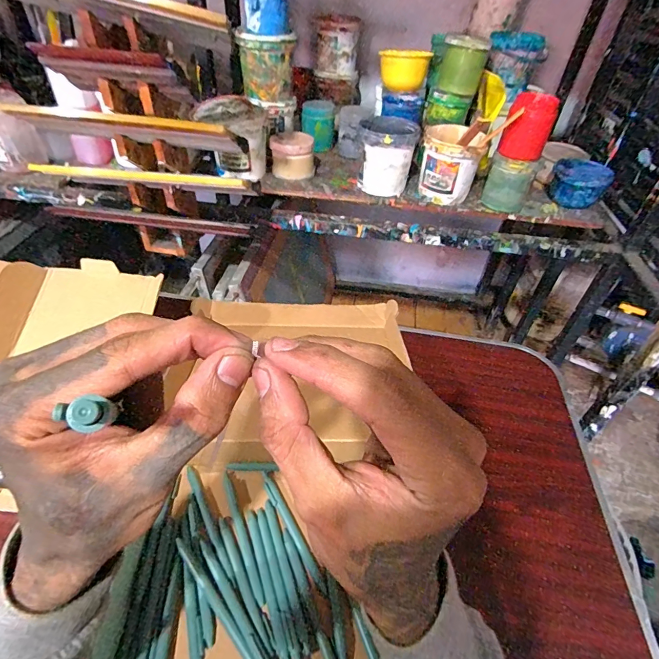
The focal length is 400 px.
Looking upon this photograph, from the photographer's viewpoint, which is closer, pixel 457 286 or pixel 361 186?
pixel 361 186

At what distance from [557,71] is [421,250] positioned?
26.50 inches

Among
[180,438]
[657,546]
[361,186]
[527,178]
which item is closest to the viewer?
[180,438]

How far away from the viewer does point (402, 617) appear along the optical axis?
0.590ft

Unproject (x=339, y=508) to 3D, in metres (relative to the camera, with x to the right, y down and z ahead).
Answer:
(0.004, 0.071, 0.159)

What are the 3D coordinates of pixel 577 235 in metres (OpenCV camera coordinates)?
(0.461, -0.175, 0.740)

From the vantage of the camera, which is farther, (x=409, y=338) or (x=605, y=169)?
(x=605, y=169)

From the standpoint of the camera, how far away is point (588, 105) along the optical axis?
930 millimetres

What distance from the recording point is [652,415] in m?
1.17

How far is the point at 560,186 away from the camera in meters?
0.82

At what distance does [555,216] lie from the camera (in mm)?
816

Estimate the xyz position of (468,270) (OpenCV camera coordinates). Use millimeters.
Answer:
(536, -229, 1541)

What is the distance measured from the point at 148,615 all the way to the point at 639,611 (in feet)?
1.55

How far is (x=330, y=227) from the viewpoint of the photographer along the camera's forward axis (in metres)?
0.80

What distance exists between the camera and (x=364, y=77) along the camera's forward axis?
1.17 metres

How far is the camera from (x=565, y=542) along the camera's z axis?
1.508 ft

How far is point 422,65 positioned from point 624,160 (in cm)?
44.7

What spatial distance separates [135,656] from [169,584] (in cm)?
5.5

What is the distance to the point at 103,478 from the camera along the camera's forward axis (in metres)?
0.15

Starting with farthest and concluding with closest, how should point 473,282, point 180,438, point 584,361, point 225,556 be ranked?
point 473,282, point 584,361, point 225,556, point 180,438

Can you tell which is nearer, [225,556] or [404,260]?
[225,556]

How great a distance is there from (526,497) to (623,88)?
84.8cm

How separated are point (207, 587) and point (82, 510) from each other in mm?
297
